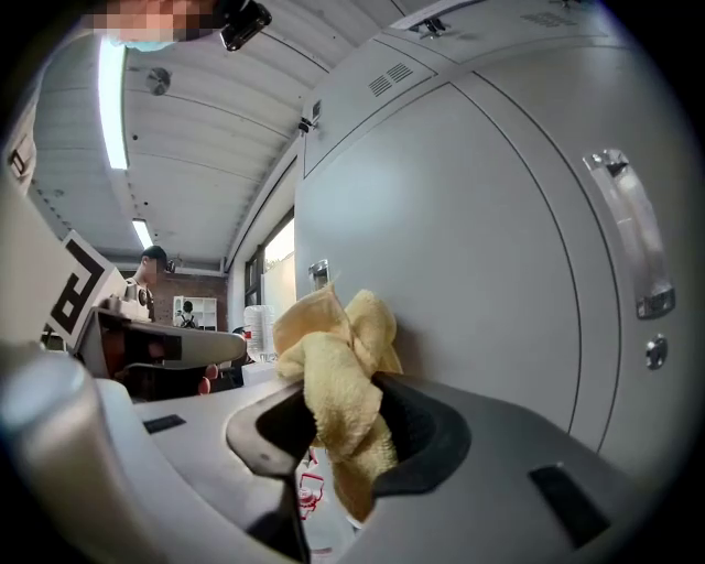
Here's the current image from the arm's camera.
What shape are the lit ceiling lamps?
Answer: Long, narrow strips
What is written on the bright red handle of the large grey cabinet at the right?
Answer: The handle at the right isn't red; it is a shiny silver colour.
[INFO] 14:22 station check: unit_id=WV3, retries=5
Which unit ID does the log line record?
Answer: WV3
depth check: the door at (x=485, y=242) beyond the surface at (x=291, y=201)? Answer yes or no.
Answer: No
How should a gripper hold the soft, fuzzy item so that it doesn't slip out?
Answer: Pinch a thick, bunched fold firmly
